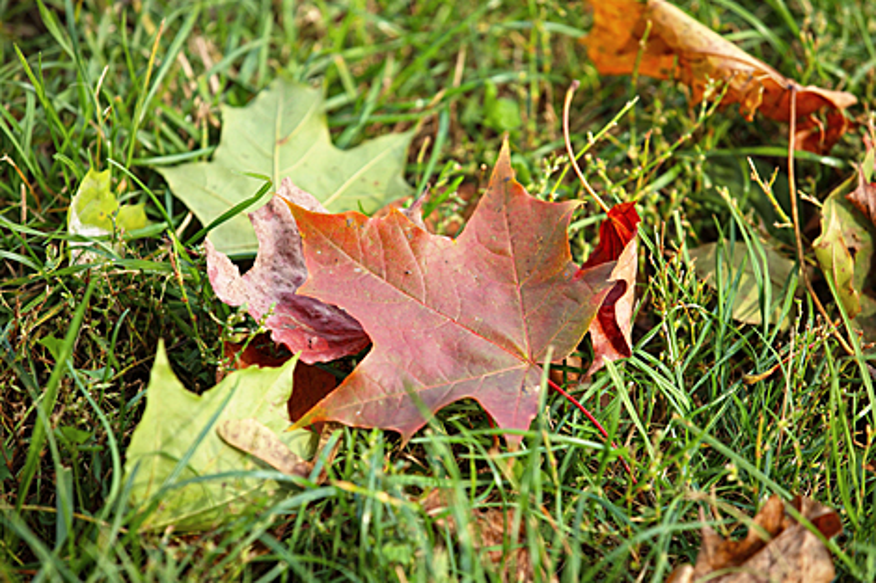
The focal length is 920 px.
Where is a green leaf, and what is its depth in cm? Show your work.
Location: (282, 155)
Endpoints: (164, 177), (407, 149)
Size in pixels = √((407 - 164)² + (177 - 149)²) = 245 px
Real size ≈ 9.5 cm
Depth = focal length · real size / size in pixels = 920 · 9.5 / 245 = 35.7 cm
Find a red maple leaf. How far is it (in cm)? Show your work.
Location: (453, 306)
Endpoints: (301, 291), (610, 272)
Size in pixels = √((610 - 301)² + (291 - 272)²) = 310 px
Real size ≈ 9.5 cm
Depth = focal length · real size / size in pixels = 920 · 9.5 / 310 = 28.2 cm
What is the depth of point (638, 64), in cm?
37.7
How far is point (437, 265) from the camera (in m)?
0.286
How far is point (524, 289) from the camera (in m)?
0.285
